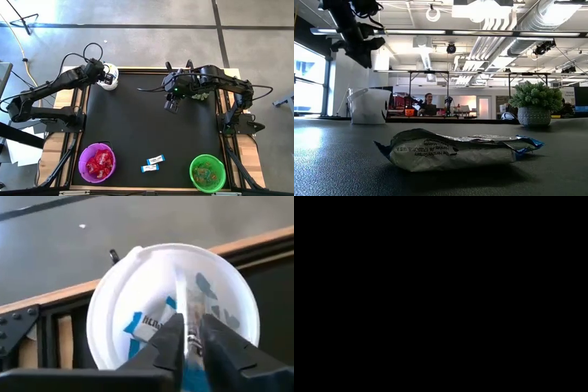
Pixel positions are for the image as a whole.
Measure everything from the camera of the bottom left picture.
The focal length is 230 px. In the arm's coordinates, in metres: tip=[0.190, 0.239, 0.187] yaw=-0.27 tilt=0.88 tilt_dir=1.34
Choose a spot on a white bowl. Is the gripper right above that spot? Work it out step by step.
White bowl: pixel (115, 308)
Going straight down, the gripper lands at: (191, 382)
Error right in the image ≈ -0.078 m
Error up in the image ≈ 0.063 m
Image right, in the arm's axes = (cos(yaw), sin(yaw)) = (cos(-0.27), sin(-0.27)) = (0.964, -0.267)
Image up, in the arm's axes = (-sin(yaw), cos(yaw)) = (0.267, 0.964)
Move = error right × image right + error up × image up = -0.078 × (0.964, -0.267) + 0.063 × (0.267, 0.964) = (-0.058, 0.082) m
Goal = tip + move = (0.190, 0.239) + (-0.058, 0.082) = (0.132, 0.321) m
Length of the move = √((-0.058)² + 0.082²) = 0.100 m
Lined up (within 0.02 m)? 0.100 ≥ 0.02, so no
